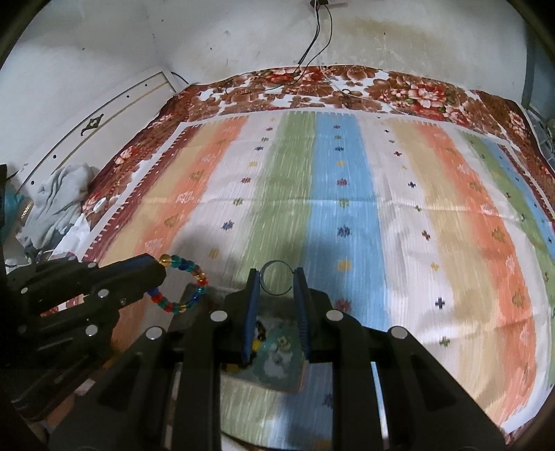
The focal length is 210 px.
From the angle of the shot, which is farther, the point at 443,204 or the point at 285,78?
the point at 285,78

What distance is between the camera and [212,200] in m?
0.412

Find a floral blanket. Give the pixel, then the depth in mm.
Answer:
(382,87), 668 mm

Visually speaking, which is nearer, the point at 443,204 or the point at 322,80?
the point at 443,204

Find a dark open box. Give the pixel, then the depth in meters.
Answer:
(278, 354), 0.215 meters

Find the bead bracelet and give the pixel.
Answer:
(186, 283)

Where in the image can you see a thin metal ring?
(276, 277)

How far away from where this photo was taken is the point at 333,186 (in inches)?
15.15

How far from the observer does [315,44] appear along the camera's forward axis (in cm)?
73.0

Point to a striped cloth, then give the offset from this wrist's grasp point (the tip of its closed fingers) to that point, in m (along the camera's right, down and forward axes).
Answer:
[347, 208], offset (0.116, -0.063, 0.216)

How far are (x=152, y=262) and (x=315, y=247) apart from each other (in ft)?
0.759

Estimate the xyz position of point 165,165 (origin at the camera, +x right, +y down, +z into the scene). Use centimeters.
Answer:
(-33.3, -17.5, 55.2)

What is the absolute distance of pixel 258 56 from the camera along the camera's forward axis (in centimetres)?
84.3

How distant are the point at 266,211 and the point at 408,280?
0.831 ft

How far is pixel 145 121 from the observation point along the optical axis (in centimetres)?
85.7

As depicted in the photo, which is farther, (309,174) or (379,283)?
(309,174)

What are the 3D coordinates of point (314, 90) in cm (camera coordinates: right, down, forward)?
(14.8, -54.9, 73.6)

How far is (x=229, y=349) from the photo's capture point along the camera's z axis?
6.6 centimetres

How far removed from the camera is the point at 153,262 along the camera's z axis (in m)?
0.123

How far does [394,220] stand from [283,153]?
28.8cm

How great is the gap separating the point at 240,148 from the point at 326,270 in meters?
0.391

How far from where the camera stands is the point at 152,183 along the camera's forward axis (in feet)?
1.644
